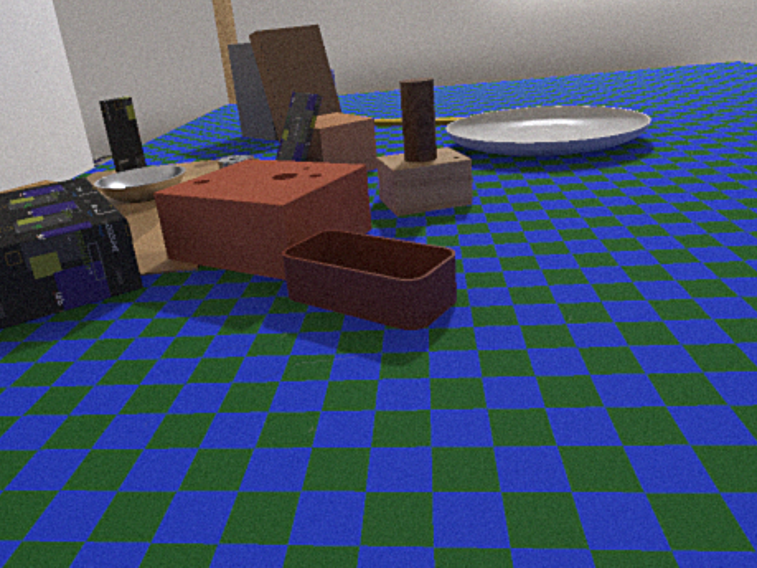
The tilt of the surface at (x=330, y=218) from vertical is 0°.
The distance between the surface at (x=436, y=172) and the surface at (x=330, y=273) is 19 cm.
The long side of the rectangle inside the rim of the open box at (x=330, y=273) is 9 cm.
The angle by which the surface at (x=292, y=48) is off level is 76°.
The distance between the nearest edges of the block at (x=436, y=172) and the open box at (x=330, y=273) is 11 cm.
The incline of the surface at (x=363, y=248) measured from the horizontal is 90°.
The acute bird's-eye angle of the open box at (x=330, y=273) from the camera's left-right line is 34°.
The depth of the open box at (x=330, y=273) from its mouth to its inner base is 3 cm.
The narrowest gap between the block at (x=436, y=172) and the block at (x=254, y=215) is 4 cm.
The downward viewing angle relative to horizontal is 24°.
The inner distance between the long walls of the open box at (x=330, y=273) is 5 cm.
